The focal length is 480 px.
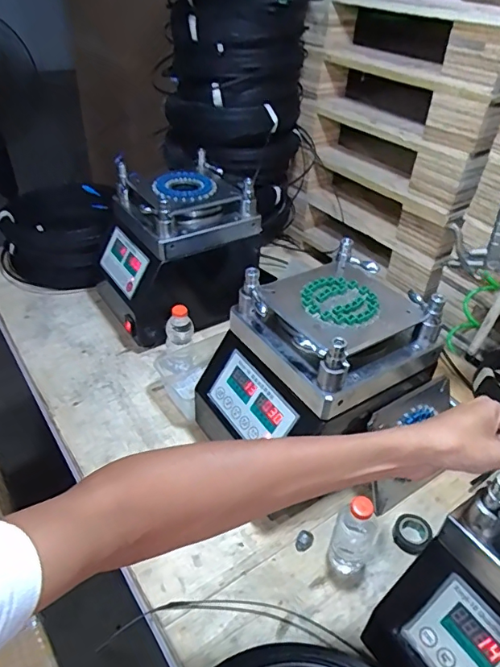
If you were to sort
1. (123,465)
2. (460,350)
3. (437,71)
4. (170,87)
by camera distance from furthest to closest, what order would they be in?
(170,87) → (460,350) → (437,71) → (123,465)

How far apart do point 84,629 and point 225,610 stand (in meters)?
0.84

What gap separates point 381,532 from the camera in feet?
2.26

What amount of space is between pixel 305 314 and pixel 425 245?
68.4 centimetres

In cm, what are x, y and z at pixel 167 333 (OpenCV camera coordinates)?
(-15.1, 0.0, 89.1)

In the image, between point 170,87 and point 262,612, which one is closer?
point 262,612

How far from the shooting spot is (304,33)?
1.19 metres

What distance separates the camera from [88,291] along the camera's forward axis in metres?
1.13

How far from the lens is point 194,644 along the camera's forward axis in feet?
1.87

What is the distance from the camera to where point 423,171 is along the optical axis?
108.7cm

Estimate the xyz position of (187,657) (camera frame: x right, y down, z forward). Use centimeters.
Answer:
(-7.4, 38.4, 55.8)

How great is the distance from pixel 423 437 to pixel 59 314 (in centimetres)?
89.0

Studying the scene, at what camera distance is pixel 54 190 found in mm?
1263

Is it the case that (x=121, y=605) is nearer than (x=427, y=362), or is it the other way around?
(x=427, y=362)

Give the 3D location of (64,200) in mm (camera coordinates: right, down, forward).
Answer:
(-481, -344, 1273)

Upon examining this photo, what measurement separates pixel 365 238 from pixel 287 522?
0.89 meters

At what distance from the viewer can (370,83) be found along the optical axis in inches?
50.72

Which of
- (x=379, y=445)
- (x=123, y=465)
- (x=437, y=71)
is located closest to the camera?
(x=123, y=465)

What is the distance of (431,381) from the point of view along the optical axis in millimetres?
717

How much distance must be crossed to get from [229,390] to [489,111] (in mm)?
734

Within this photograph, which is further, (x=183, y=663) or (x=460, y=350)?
(x=460, y=350)

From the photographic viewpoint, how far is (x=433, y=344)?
665 mm

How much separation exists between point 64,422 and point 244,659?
48.6cm
